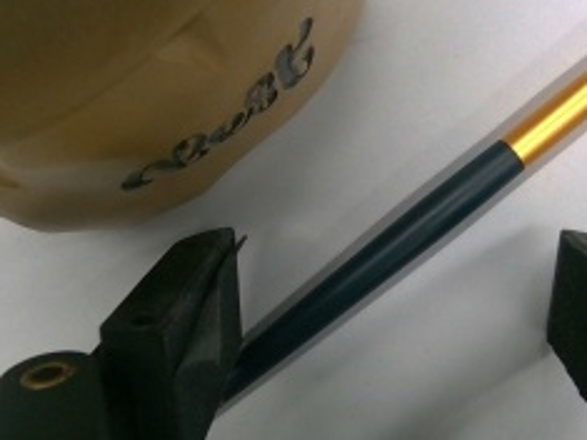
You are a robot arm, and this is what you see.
1. Please tell me whether the tan pot @ (88, 56) or the thin brush @ (440, 211) is farther from the camera.
the thin brush
2. How distant is the point at (575, 378) from the thin brush @ (440, 211)? I need it in cm.
approximately 3.7 cm
3. please estimate depth for the point at (201, 373)
I need it in cm.
approximately 7.5 cm
4. I'd like to know how much farther the point at (398, 361) is than the point at (276, 18) from where the camera is. I need it in cm.
approximately 4.1 cm
